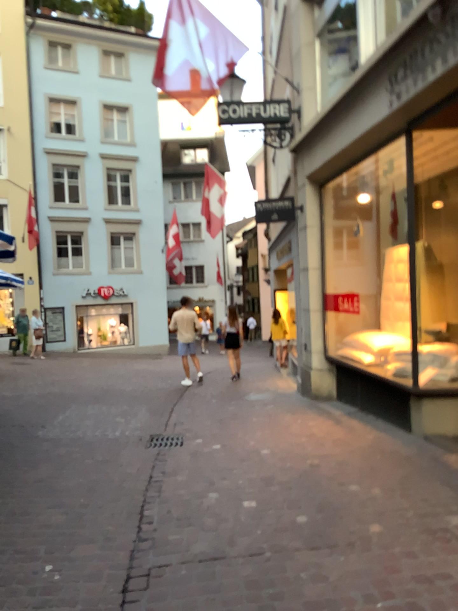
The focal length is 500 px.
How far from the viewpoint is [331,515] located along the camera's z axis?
3080mm

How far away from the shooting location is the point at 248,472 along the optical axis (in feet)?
12.8

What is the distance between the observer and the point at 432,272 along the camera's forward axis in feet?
15.1

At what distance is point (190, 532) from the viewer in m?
2.99

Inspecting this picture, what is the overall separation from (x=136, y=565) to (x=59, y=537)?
62 centimetres

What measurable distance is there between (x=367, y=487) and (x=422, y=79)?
305 centimetres

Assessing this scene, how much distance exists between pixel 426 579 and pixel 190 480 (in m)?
1.93

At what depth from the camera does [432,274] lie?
4.61m

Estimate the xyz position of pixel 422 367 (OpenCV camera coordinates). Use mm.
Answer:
(1783, 631, 4605)

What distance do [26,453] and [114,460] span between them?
845 mm

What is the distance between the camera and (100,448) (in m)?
4.65

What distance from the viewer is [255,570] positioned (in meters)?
2.52

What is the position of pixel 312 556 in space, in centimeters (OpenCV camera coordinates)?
(44, 135, 263)

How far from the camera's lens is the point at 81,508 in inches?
134

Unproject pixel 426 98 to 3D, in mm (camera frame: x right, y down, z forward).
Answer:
(1539, -1553, 3879)

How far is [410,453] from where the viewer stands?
13.3ft
